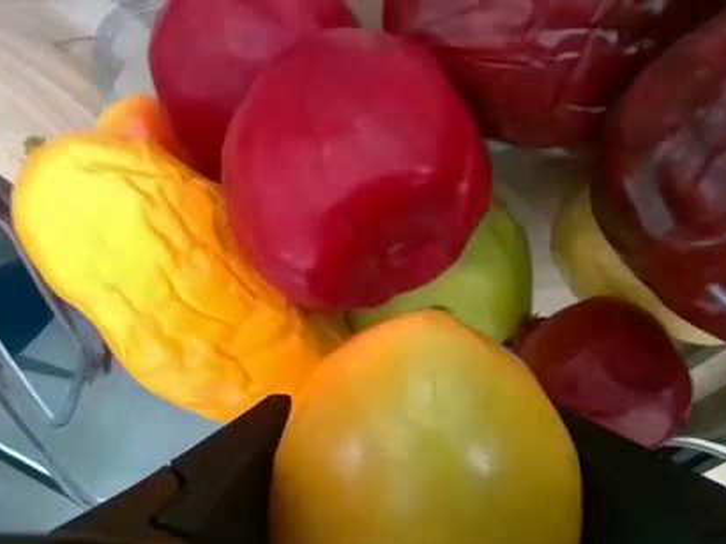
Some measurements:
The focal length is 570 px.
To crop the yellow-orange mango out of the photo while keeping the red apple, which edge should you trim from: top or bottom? bottom
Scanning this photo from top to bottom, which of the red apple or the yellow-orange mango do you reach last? the yellow-orange mango
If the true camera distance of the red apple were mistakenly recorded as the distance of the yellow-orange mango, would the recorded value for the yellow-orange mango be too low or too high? too high
